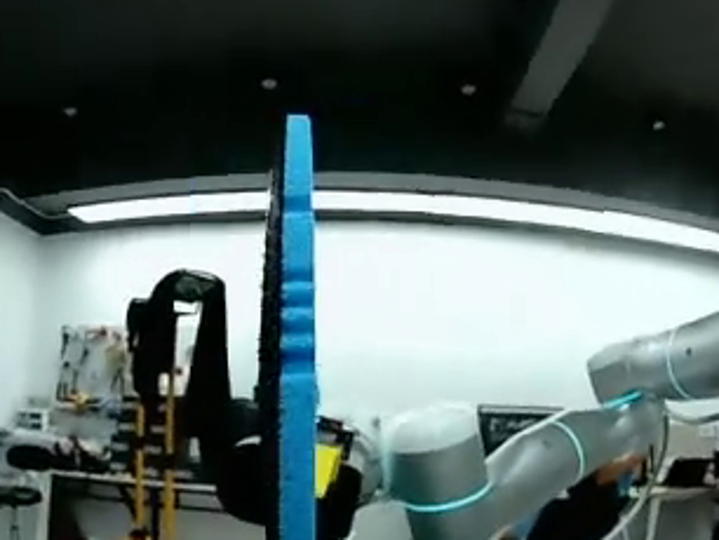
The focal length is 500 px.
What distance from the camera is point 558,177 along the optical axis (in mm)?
3231

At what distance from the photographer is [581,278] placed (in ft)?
11.03

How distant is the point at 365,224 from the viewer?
135.36 inches

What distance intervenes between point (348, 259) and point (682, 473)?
269.7cm

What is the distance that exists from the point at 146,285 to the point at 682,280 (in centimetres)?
408.1

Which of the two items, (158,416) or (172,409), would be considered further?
(158,416)

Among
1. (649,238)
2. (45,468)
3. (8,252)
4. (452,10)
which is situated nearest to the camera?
(45,468)

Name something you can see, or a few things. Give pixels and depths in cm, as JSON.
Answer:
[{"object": "insole", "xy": [292, 388], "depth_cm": 7.7}]

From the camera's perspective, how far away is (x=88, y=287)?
3286mm

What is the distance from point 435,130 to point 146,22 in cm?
193.2

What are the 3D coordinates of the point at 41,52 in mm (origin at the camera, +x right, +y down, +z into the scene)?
(-1872, -1489, 2435)

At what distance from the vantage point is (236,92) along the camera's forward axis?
3.24m

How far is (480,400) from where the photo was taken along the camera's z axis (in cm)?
307.8

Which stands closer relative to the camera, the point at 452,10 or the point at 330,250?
the point at 452,10

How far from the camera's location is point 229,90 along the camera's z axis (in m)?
3.19

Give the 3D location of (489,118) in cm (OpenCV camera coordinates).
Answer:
(90.0, -106.7, 324.7)

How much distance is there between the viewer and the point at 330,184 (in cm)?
308.8

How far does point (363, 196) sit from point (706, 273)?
288.8 centimetres
